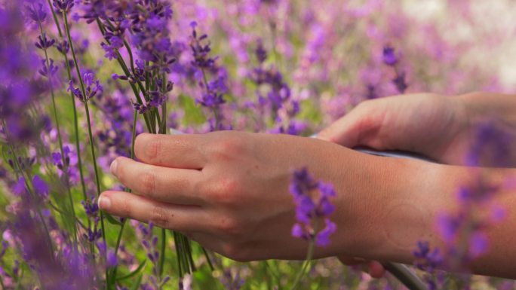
**Question:** Check whether the width of the blurred lavender flower located at 312,208 is under 0.04m. Format: JSON
**Answer:** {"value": true}

**Question:** Tell me how far into the scene the blurred lavender flower located at 312,208 sits, measured from the camera. Use meters. Format: JSON
**Answer:** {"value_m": 0.497}

**Question:** longest dimension the blurred lavender flower located at 312,208
Use meters. Format: JSON
**Answer:** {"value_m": 0.043}

